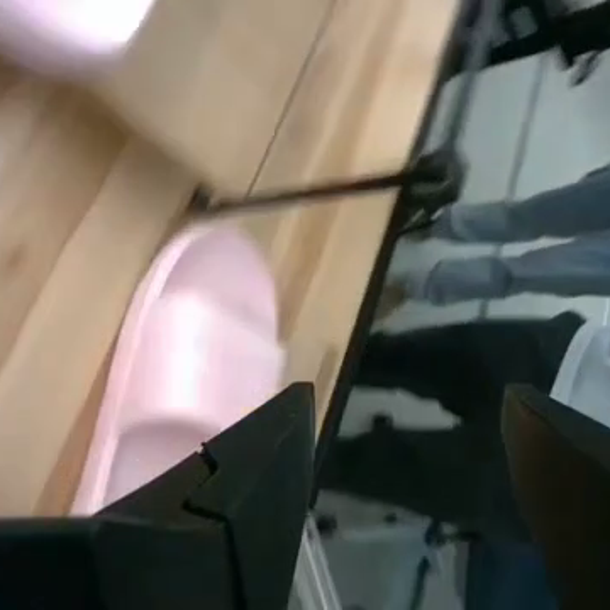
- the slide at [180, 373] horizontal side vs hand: left
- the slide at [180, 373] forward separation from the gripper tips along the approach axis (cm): 18.8
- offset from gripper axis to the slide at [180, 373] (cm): 11.5 to the left / 8.7 down
